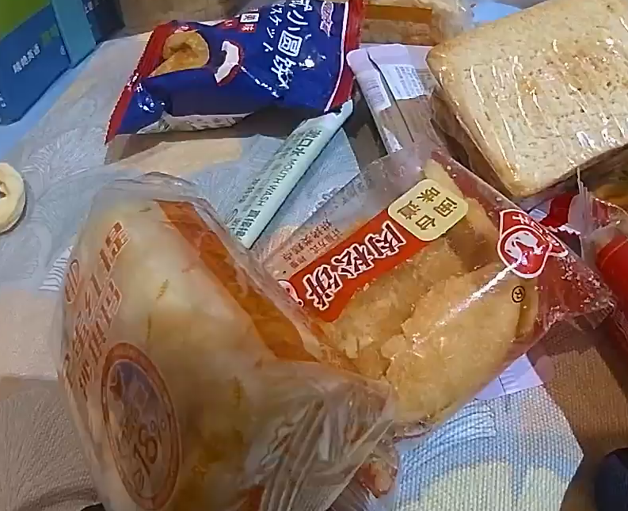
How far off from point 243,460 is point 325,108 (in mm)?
146

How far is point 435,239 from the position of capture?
0.341 ft

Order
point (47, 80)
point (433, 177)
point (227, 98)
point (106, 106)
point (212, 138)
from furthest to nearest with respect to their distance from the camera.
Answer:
point (47, 80) → point (106, 106) → point (212, 138) → point (227, 98) → point (433, 177)

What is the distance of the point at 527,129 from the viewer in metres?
0.122

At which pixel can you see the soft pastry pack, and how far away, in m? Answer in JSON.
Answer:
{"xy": [215, 388], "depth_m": 0.061}

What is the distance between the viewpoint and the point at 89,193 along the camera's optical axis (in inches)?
7.56

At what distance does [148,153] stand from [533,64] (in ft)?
0.518

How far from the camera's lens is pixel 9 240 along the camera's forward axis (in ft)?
0.594

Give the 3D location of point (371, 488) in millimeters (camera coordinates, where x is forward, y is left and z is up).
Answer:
(95, -11, -50)

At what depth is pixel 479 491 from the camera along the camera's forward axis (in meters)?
0.096

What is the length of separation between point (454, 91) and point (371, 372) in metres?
0.084

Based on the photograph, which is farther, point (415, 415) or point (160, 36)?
point (160, 36)

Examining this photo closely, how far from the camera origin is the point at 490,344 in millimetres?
94

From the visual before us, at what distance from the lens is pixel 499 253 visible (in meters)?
0.096

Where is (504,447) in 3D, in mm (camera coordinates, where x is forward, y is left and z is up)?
(102, -44, -45)

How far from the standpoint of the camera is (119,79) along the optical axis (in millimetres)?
263

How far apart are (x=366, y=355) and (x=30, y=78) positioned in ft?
1.103

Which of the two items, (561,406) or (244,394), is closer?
(244,394)
